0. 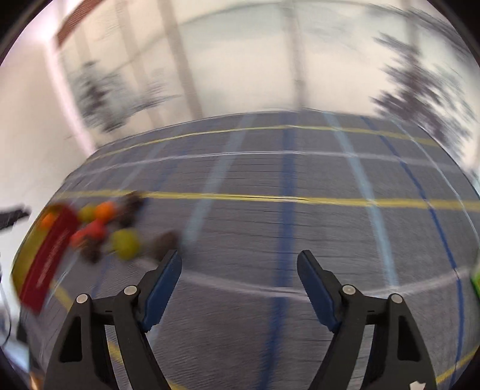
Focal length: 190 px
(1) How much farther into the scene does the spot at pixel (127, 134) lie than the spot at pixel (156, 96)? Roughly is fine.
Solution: 0.32 m.
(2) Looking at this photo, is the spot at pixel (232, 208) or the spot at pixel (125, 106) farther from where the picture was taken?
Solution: The spot at pixel (125, 106).
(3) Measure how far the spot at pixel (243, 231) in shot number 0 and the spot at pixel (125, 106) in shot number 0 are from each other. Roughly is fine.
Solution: 1.42 m.
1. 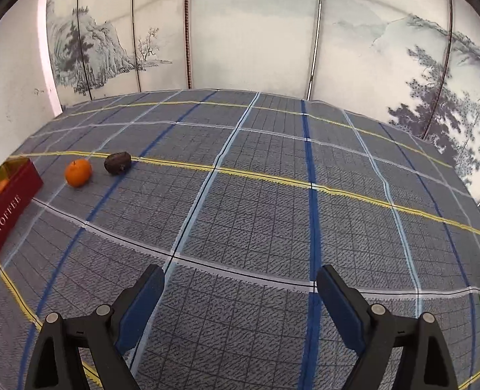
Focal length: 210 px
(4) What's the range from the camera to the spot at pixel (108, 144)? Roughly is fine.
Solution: 0.27 m.
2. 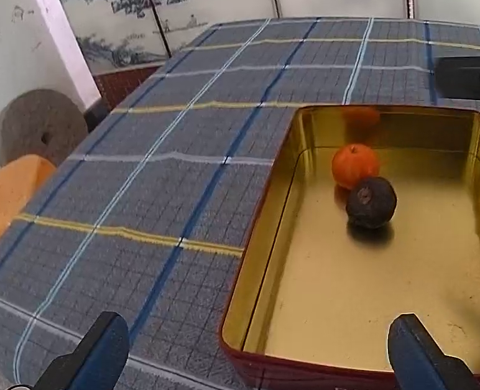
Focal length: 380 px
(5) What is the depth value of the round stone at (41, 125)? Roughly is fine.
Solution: 1.48 m.
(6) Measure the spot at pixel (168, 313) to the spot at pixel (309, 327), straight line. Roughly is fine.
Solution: 0.10 m.
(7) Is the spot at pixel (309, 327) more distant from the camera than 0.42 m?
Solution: No.
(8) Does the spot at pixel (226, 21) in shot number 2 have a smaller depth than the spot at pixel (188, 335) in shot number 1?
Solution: No.
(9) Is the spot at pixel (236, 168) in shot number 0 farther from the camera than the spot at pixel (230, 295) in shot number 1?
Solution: Yes.
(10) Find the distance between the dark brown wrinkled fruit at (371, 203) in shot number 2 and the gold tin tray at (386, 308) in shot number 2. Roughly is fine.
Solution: 0.08 m.
